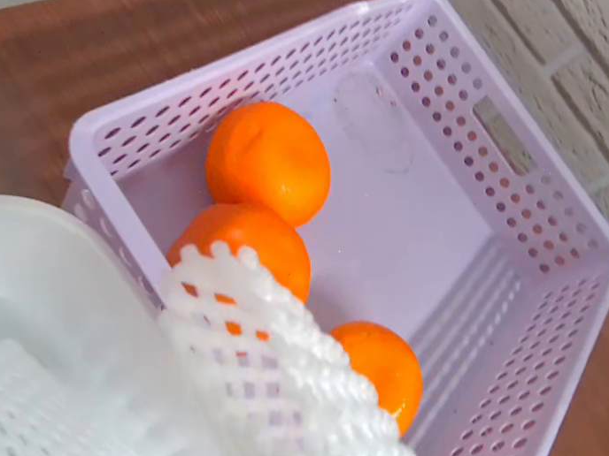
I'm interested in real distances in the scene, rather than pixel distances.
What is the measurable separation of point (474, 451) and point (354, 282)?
0.122m

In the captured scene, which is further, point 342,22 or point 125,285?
point 342,22

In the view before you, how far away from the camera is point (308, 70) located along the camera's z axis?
420 mm

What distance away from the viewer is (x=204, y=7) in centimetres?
44.4

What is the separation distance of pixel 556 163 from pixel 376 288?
0.171 meters

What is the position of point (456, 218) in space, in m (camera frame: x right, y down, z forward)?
(0.126, -0.008, 0.495)

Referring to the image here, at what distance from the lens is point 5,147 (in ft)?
1.052

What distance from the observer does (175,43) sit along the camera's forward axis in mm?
414

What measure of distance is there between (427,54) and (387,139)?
0.073 meters

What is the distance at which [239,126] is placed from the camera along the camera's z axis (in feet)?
1.115

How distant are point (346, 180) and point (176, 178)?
0.135 m

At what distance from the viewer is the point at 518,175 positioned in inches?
18.64

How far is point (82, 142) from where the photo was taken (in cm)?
25.1

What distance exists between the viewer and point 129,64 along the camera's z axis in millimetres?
386

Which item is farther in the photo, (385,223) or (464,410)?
(385,223)

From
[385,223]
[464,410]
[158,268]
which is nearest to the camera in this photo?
[158,268]

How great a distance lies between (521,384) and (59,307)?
28.6 centimetres

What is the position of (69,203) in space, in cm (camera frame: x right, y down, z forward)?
(-10.7, -1.1, 27.4)

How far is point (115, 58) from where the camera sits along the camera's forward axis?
0.382m

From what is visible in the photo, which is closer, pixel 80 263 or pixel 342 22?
pixel 80 263

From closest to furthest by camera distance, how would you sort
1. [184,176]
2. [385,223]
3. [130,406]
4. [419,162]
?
[130,406], [184,176], [385,223], [419,162]

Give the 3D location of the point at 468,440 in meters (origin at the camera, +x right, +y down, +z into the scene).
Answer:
(0.101, 0.121, 0.374)

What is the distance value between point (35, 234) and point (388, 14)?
0.970 ft
